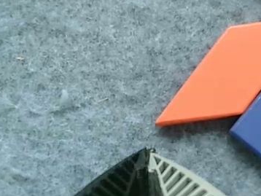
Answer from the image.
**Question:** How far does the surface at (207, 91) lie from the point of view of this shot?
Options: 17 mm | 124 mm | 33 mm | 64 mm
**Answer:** 124 mm

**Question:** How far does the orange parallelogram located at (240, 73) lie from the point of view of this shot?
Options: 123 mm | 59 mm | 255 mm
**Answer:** 123 mm

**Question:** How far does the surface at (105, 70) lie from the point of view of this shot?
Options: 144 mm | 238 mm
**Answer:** 144 mm

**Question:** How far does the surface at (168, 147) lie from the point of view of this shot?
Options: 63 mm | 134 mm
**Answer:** 134 mm

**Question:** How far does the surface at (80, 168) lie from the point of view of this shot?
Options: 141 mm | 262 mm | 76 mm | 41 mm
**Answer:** 141 mm

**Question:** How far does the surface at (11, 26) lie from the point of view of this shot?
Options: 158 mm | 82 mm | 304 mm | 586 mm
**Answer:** 158 mm

